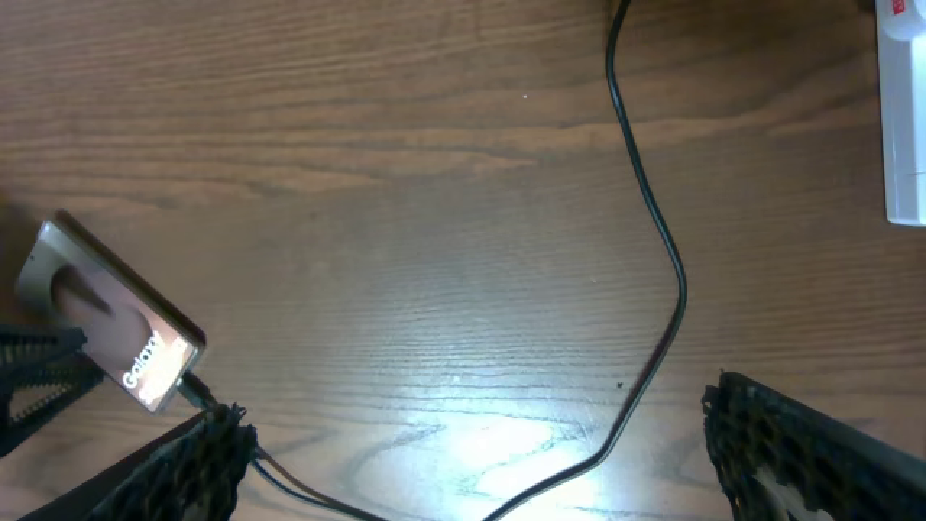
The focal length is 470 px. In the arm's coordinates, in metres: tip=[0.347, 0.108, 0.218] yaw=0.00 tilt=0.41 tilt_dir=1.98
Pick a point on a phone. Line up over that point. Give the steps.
Phone: pixel (78, 287)
Going straight down, the gripper lands at: (517, 293)
Gap right in the image ≈ -0.344 m
Gap up in the image ≈ -0.005 m
Image right, in the arm's axes = (cos(yaw), sin(yaw)) = (cos(0.00), sin(0.00)) = (1.000, 0.000)
Image up, in the arm's axes = (-sin(yaw), cos(yaw)) = (0.000, 1.000)
Move = gap right × image right + gap up × image up = -0.344 × (1.000, 0.000) + (-0.005) × (0.000, 1.000) = (-0.344, -0.005) m
Target = tip + move = (0.347, 0.108) + (-0.344, -0.005) = (0.003, 0.103) m
Length of the move = √((-0.344)² + (-0.005)²) = 0.344 m
Already lined up (within 0.02 m)? 0.344 ≥ 0.02, so no
